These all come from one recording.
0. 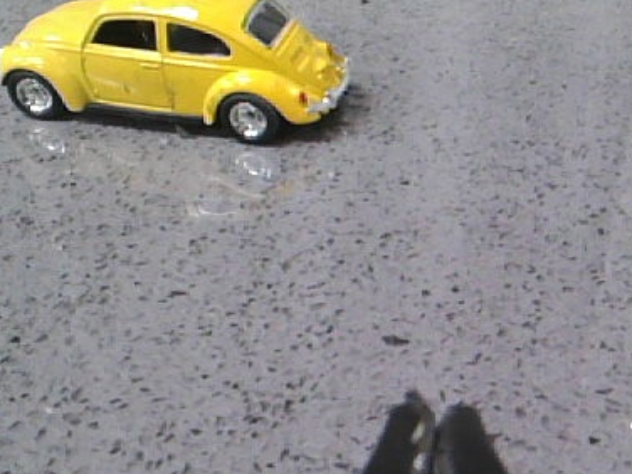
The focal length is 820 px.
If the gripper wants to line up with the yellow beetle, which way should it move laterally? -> Left.
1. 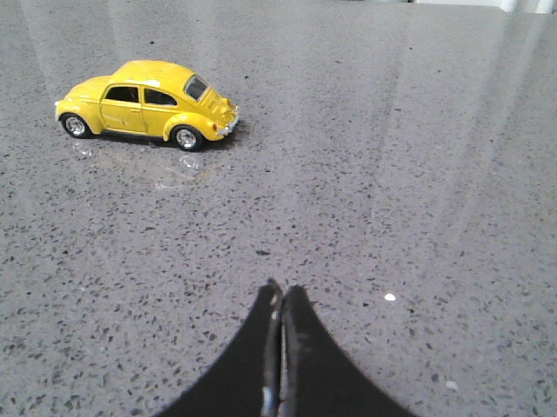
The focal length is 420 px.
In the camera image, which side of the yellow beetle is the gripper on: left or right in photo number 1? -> Right.
